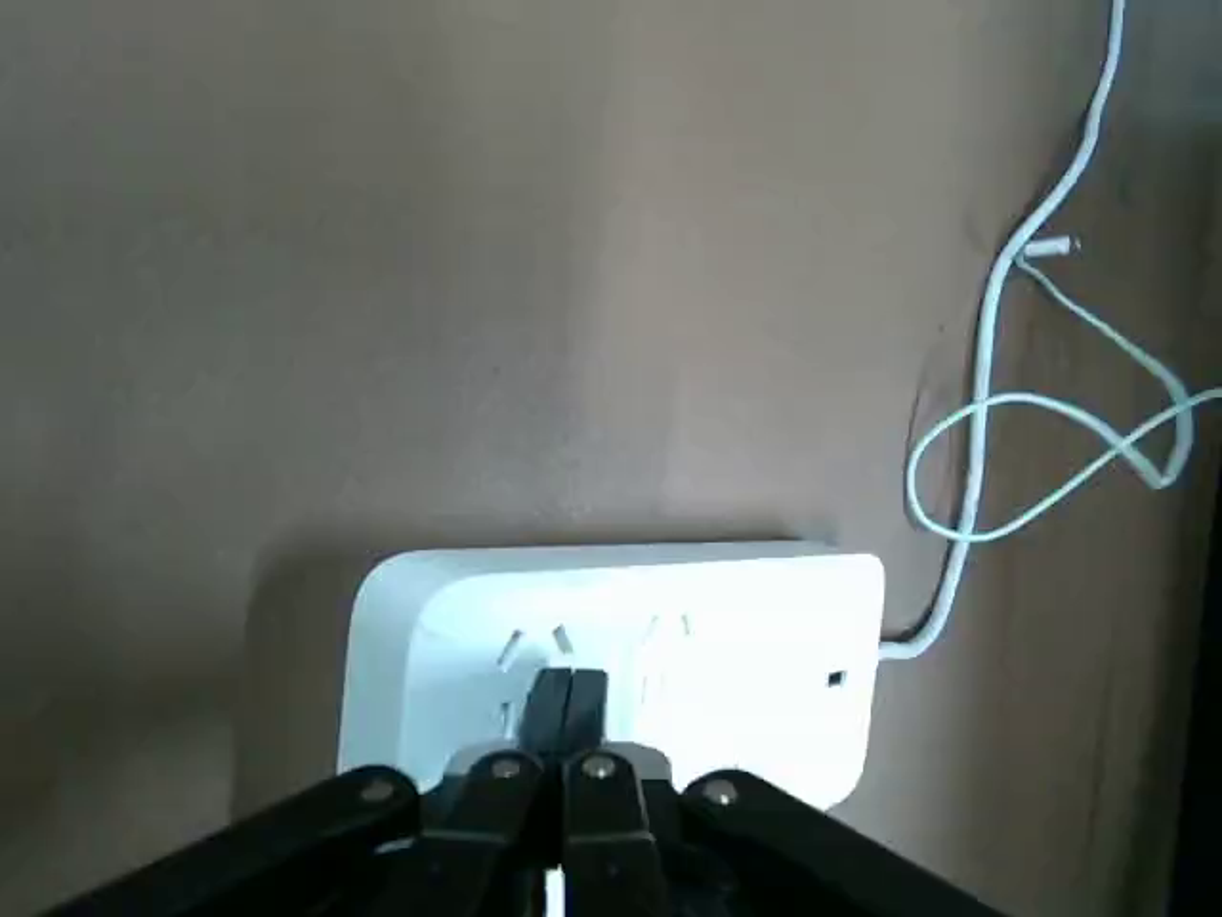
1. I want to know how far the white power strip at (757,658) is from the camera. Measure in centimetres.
21.1 cm.
